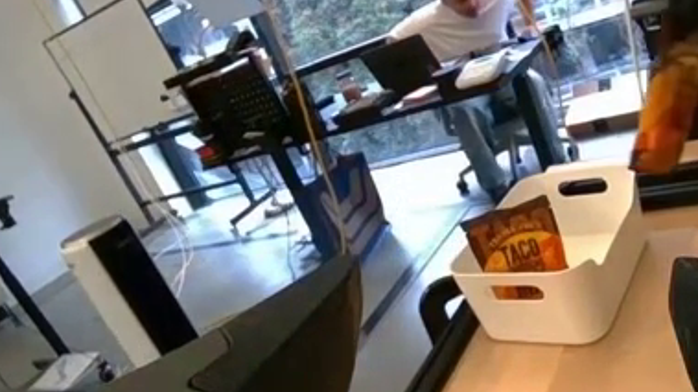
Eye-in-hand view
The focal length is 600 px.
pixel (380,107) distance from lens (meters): 2.303
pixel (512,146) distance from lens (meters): 2.974
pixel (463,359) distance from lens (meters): 0.551
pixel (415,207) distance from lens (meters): 3.492
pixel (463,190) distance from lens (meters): 3.359
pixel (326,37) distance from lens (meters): 3.726
